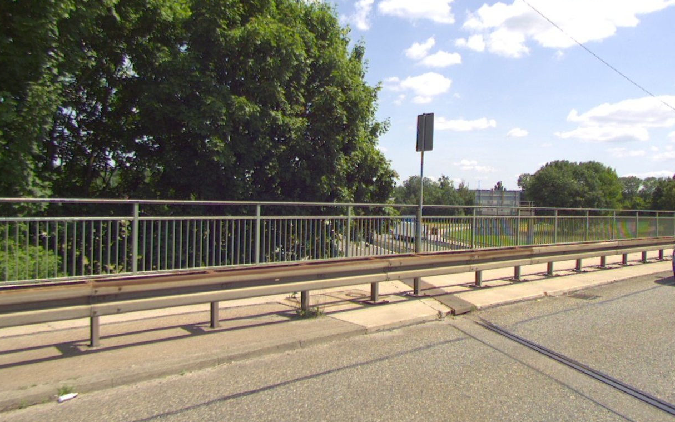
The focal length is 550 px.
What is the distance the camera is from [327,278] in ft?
22.6

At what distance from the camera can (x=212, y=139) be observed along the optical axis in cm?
1167

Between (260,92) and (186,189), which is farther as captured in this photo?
(186,189)

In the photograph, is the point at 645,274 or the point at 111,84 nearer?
the point at 645,274

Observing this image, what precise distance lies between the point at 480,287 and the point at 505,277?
143cm

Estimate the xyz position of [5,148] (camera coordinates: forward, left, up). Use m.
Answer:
(9.94, 6.11, 1.11)

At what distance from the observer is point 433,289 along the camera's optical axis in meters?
9.01

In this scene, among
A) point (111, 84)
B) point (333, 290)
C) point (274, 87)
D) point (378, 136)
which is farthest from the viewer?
point (111, 84)

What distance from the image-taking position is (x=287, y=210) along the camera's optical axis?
13.5 m

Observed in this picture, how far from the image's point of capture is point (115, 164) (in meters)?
18.0

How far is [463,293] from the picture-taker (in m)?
8.76

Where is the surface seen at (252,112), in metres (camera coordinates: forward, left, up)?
(12.36, 1.91, 2.14)

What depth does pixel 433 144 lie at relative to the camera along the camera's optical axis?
538 inches

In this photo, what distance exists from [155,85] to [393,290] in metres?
7.44

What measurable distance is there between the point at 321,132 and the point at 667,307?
7.79 m

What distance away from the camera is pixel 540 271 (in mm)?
11591

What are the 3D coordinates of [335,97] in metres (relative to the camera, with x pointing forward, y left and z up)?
(12.99, 0.05, 2.58)

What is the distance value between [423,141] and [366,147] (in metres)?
1.52

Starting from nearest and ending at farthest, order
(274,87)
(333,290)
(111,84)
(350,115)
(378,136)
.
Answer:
(333,290) → (274,87) → (350,115) → (378,136) → (111,84)

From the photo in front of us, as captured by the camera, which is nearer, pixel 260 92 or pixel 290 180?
pixel 260 92

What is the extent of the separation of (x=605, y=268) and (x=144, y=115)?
36.0ft

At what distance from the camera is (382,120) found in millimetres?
16439

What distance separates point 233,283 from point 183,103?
708 cm
